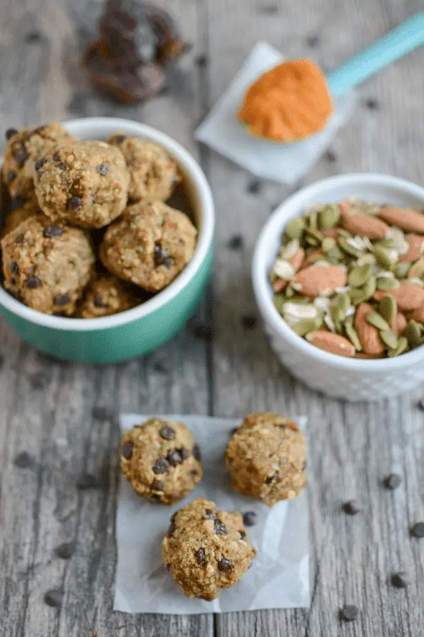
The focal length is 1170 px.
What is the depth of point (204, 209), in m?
0.496
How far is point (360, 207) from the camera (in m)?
0.525
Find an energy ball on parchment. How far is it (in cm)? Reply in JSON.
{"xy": [206, 549], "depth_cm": 46.4}
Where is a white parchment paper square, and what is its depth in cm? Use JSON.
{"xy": [266, 536], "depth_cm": 49.9}
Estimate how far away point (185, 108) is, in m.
0.591
